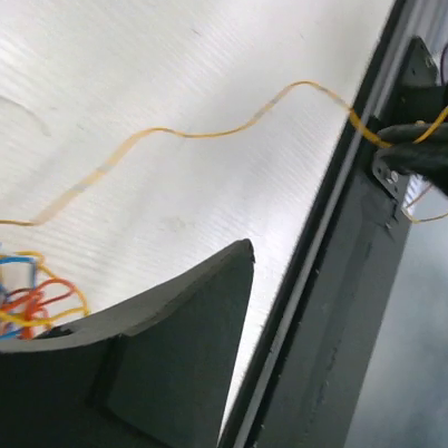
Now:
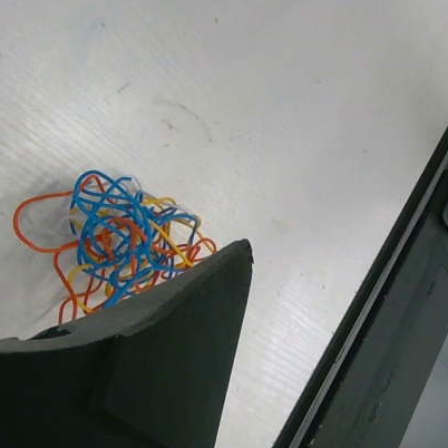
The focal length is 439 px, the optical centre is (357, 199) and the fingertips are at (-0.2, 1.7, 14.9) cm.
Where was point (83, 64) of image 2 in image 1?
out of view
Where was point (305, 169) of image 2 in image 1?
[196, 147]
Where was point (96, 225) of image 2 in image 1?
out of view
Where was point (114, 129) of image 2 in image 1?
out of view
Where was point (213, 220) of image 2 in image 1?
[76, 236]
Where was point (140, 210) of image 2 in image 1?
out of view
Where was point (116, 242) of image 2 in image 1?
out of view
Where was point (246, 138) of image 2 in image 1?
[104, 122]
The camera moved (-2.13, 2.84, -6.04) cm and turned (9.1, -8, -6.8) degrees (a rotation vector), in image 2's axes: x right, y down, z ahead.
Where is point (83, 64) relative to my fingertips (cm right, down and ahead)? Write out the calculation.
Same point in image 1: out of view, so can't triangulate
Depth ≈ 25.3 cm
Right of the camera ≈ -16.0 cm
Down from the camera ≈ -7.9 cm
From the fingertips = (right, down, depth) − fingertips = (-16.0, -7.9, 25.3) − (-0.2, 1.7, 14.9) = (-15.8, -9.6, 10.4) cm
Between the fingers? no
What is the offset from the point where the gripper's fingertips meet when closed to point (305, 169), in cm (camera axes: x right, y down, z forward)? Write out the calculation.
Same point in image 1: (196, 147)
Lens distortion: small
With the camera's turn undone = (196, 147) rotated by (-9.1, 8, 6.8) degrees = (266, 203)
Parallax in x = 266 − 305 = -39 px
Pixels from centre = 266 − 357 = -91 px
Depth = (focal length × move right − pixels from centre × move ahead) / parallax = (439 × (-2.13) − (-91) × (-6.04)) / (-39) = (-935.07 − 549.64) / (-39) = -1484.71 / (-39) = 38.1 cm
Right of the camera = (x − centre x) × depth / focal length = (305 − 357) × 38.1 / 439 = -4.5 cm
Down from the camera = (y − centre y) × depth / focal length = (169 − 199) × 38.1 / 439 = -2.6 cm
From the fingertips = (right, down, depth) − fingertips = (-4.5, -2.6, 38.1) − (-0.2, 1.7, 14.9) = (-4.3, -4.3, 23.2) cm
Between the fingers? no
